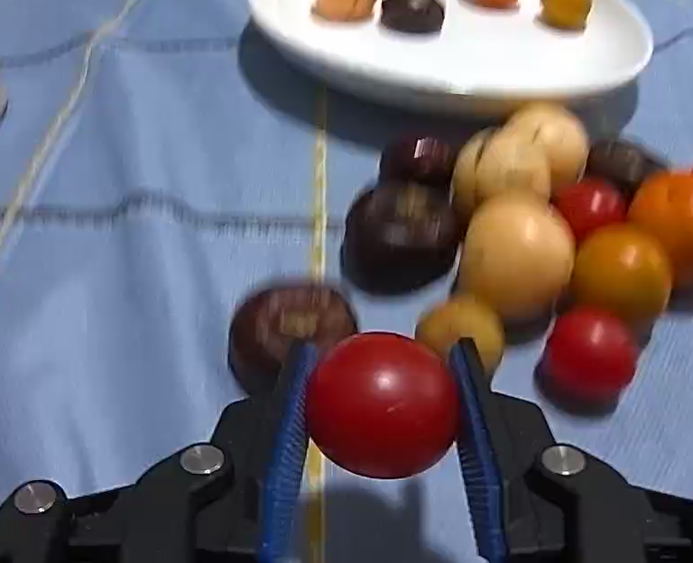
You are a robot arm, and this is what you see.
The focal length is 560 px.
Query: Along the viewing direction, how far away is the surface at column 535, row 272? Use cm. Digits only.
Result: 17
Query: Give me the range from the camera to the surface at column 405, row 43. Use cm. Digits only.
Result: 31
Query: distance from camera to the surface at column 359, row 91? Use cm. Digits only.
Result: 26
Query: How far away does the surface at column 171, row 96 sit from the point where this was shot? Use cm. Digits only.
Result: 28
Query: how far between the surface at column 171, row 96 and the surface at column 359, row 91
Use cm. Digits only.
Result: 11
Query: Tell me the distance from the viewpoint to the surface at column 421, row 68. Use cm. Digits only.
Result: 29
Query: What's the camera depth reading for the surface at column 273, row 133? Use cm. Digits only.
Result: 27
Query: What's the range from the camera to the surface at column 351, row 109? Use cm. Digits only.
Result: 28
